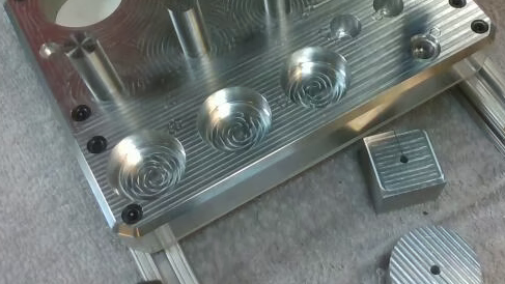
Does the small square aluminium block at pixel (402, 169) measure less than 6 centimetres in width? (Y/N) -> Y
Please state whether the ribbed round disc is down or up from the small square aluminium block at pixel (402, 169) in the image frame. -> down
